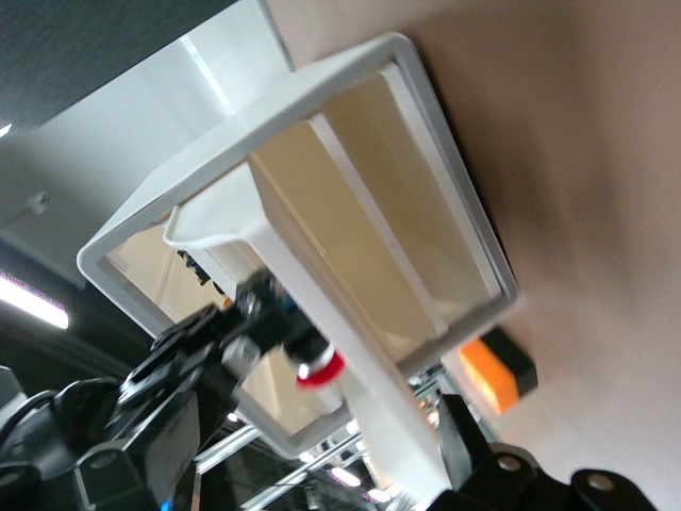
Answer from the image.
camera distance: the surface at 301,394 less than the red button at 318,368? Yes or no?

No.

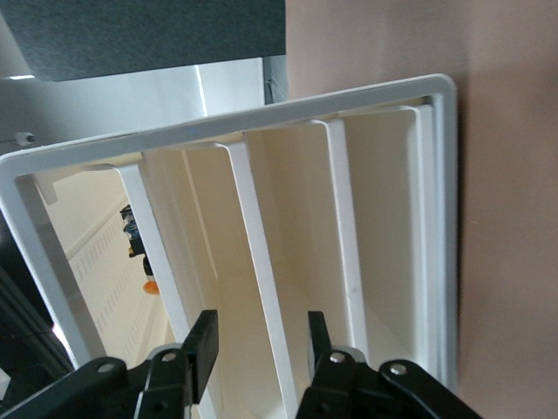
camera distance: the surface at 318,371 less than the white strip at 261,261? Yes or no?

Yes.

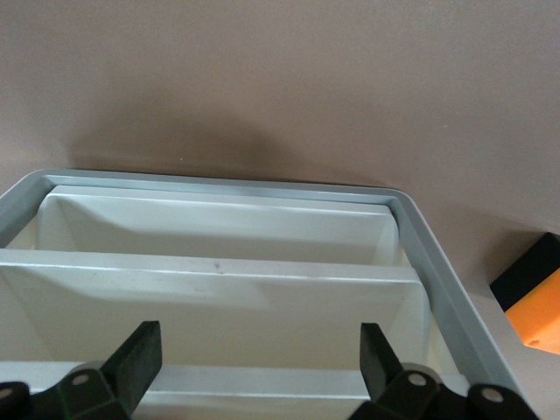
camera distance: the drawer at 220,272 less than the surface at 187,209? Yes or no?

Yes.

